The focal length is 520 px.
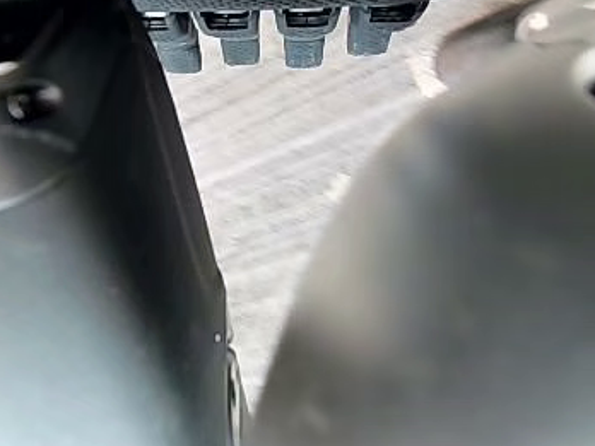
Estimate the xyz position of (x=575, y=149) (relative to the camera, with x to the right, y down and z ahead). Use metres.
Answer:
(0.049, -0.013, 0.094)

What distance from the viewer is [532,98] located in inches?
3.91

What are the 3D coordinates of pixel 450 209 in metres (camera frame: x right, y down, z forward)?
(0.026, -0.002, 0.091)

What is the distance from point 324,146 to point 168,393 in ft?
2.09

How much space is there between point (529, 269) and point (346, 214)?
0.03 meters

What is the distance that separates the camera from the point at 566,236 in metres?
0.10

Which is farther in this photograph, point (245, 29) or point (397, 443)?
point (245, 29)

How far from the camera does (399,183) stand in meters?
0.10

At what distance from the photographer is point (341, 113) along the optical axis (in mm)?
664

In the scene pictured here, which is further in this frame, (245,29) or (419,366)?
(245,29)

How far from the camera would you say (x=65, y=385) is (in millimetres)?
57

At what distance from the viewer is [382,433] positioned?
6.9cm

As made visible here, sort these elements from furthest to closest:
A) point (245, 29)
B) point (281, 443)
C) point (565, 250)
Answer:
point (245, 29) > point (565, 250) > point (281, 443)

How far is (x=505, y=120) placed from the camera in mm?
100

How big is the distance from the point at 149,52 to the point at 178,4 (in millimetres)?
27

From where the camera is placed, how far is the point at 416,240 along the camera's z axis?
0.09 meters

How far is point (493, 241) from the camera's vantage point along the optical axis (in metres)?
0.09

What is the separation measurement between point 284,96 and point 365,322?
628 mm

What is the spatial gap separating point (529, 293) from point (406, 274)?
2.1 cm

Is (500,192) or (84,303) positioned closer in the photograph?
(84,303)

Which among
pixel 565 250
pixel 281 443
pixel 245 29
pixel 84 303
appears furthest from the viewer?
pixel 245 29

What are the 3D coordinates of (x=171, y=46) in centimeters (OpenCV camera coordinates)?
(-3.1, -4.4, 12.3)
